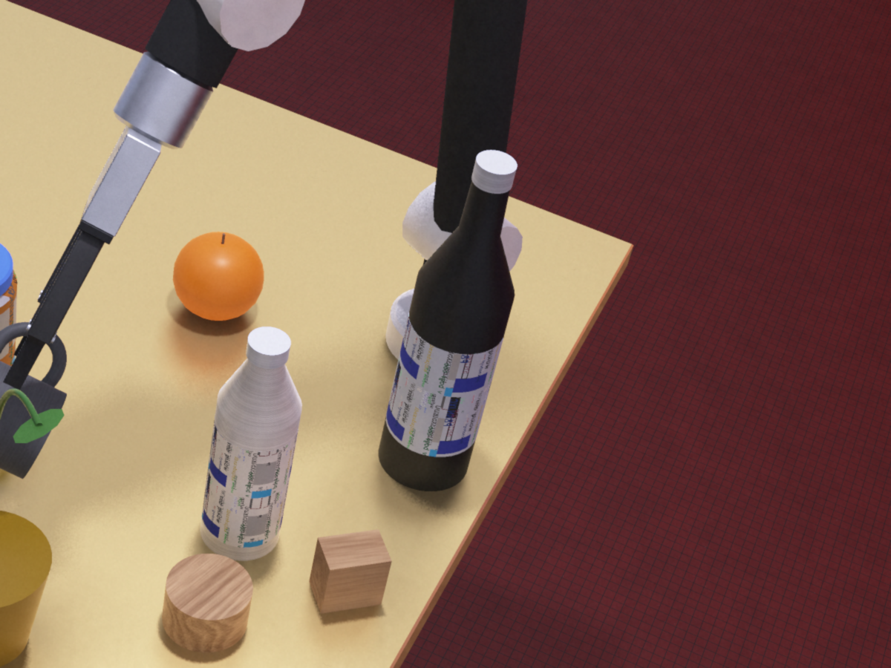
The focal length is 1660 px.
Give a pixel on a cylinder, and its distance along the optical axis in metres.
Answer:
(206, 603), 1.177 metres

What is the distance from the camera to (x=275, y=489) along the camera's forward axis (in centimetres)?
122.2

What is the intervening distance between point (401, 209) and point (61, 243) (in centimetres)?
33.7

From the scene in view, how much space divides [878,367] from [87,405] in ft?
6.23

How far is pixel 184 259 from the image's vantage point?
143.0 centimetres

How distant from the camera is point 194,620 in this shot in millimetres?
1167

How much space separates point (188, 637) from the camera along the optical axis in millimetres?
1180

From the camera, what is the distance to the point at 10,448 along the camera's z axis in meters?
1.13

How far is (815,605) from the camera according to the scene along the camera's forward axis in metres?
2.46

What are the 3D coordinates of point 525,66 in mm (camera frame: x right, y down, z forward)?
(168, -565, 3505)

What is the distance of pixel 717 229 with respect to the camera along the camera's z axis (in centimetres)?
317.1

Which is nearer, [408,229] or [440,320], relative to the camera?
[440,320]

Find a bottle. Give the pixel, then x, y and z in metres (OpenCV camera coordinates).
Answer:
[452, 341], at (0.005, 0.005, 1.251)

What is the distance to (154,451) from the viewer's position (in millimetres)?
1331

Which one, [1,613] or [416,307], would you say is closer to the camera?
[1,613]

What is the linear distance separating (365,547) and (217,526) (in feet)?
0.37

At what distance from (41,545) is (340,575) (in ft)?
0.71

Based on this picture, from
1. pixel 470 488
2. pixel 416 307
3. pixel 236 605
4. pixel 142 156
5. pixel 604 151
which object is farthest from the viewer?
pixel 604 151

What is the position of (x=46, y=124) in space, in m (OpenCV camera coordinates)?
(-0.395, -0.208, 1.645)
